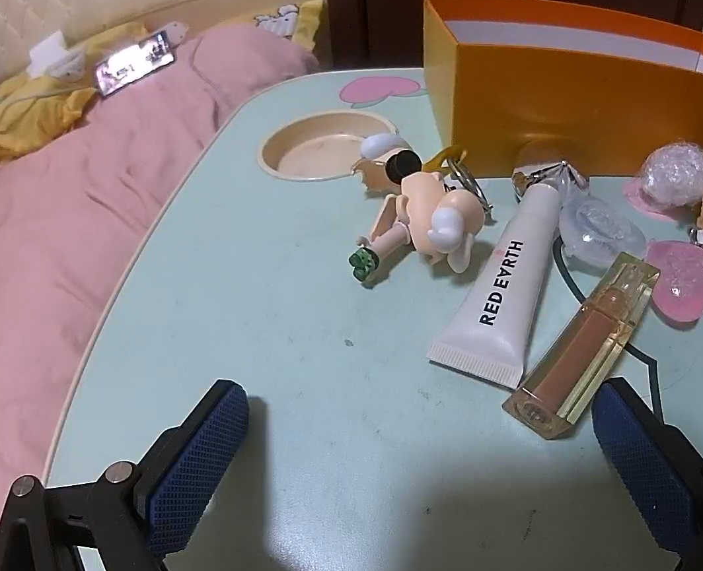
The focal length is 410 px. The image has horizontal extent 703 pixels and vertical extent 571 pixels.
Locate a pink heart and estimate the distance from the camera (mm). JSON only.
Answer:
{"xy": [682, 276], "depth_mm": 108}

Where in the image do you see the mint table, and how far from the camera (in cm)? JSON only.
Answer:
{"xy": [302, 346], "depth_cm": 13.1}

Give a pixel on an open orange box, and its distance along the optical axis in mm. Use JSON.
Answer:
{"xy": [612, 115], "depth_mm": 142}

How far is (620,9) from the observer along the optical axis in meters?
0.52

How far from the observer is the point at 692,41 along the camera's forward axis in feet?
0.61

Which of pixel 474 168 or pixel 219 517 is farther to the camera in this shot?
pixel 474 168

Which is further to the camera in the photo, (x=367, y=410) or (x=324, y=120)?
(x=324, y=120)

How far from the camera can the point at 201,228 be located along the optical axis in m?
0.18

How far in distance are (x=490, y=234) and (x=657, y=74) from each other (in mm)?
109

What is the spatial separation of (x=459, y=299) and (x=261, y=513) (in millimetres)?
93

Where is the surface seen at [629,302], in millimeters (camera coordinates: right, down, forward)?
(85, 6, 104)

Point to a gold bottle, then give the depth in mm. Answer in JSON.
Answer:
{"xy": [586, 346], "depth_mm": 99}

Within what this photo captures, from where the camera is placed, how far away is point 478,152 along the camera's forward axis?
167 mm

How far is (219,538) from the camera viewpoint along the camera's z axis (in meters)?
0.09

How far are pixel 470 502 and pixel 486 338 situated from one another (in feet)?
0.15

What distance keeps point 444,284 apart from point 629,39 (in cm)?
25.1

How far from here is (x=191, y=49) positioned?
602 millimetres

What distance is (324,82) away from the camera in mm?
281

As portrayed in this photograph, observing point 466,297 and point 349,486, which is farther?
point 466,297

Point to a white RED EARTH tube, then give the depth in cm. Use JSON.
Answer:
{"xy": [503, 293], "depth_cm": 11.7}

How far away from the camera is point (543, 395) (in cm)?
9.3

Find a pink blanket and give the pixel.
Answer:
[18, 240]

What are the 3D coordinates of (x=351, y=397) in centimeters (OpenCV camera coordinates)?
(-0.1, 3.3, 11.7)
